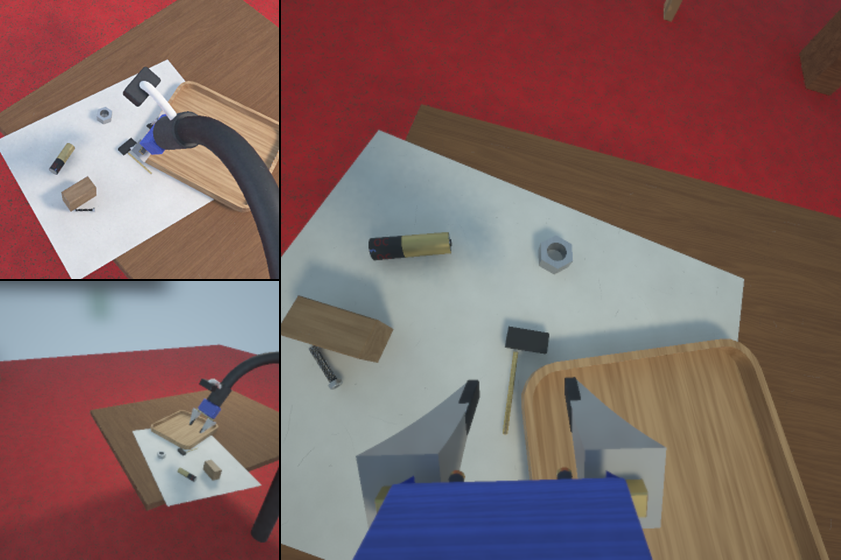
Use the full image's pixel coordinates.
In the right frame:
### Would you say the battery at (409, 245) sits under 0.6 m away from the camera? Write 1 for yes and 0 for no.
1

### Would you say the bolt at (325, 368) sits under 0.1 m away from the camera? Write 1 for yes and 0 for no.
0

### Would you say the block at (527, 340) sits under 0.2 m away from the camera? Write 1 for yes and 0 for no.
0

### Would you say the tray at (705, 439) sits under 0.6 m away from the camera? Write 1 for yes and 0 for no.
1

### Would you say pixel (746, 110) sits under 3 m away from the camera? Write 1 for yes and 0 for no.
1

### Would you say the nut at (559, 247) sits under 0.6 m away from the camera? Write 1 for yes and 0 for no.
1

